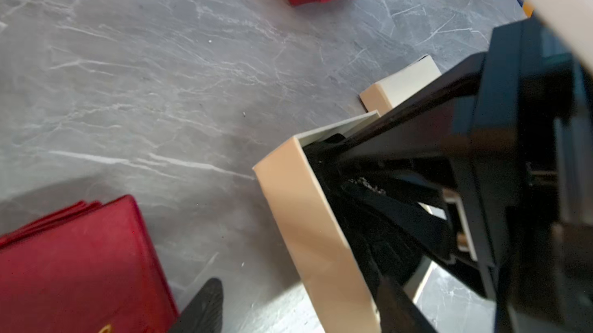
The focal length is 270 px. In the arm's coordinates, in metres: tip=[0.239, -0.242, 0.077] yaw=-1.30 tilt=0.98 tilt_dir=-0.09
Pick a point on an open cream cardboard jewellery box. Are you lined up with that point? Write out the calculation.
Open cream cardboard jewellery box: at (309, 235)
Going straight down, the gripper lands at: (247, 282)
Error right in the image ≈ 0.012 m
Error up in the image ≈ 0.020 m
Image right, in the arm's axes = (cos(yaw), sin(yaw)) = (cos(-1.30), sin(-1.30)) = (0.267, -0.964)
Image up, in the arm's axes = (-sin(yaw), cos(yaw)) = (0.964, 0.267)
Move = error right × image right + error up × image up = 0.012 × (0.267, -0.964) + 0.020 × (0.964, 0.267) = (0.022, -0.006) m
Goal = tip + move = (0.239, -0.242) + (0.022, -0.006) = (0.261, -0.248) m
Distance to move = √(0.022² + (-0.006)²) = 0.023 m
Lined up (within 0.02 m)? 0.023 ≥ 0.02, so no
